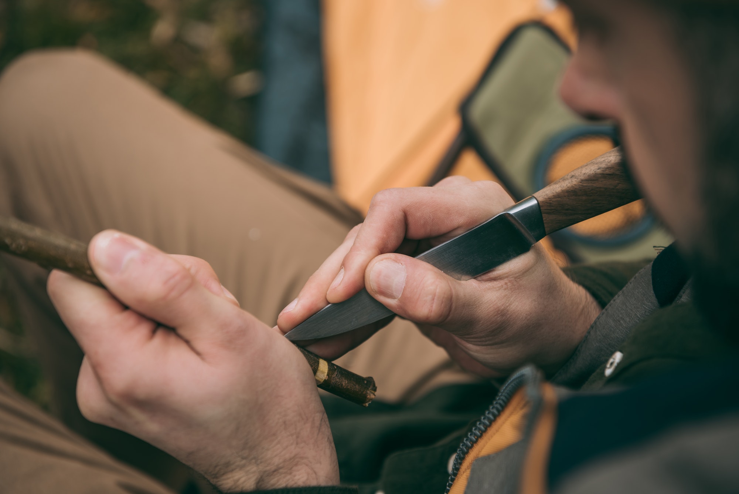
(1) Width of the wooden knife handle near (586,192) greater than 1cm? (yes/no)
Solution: yes
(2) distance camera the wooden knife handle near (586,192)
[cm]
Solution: around 23.4cm
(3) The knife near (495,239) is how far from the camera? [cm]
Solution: around 24.1cm
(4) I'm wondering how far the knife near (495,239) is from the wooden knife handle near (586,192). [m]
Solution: around 0.042m
